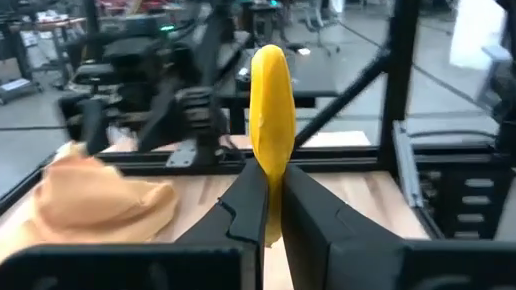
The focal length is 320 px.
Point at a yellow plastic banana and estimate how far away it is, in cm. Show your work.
Position in the image: (272, 108)
Opposite edges: (272, 45), (272, 242)
Apparent size = 242 - 45 = 197 px
Real size: about 5.8 cm
Depth = focal length * real size / apparent size = 320 * 5.8 / 197 = 9.4 cm
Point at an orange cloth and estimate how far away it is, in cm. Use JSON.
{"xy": [94, 207], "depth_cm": 53.9}
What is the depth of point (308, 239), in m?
0.067
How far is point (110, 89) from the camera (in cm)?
37.2
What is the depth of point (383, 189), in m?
0.606
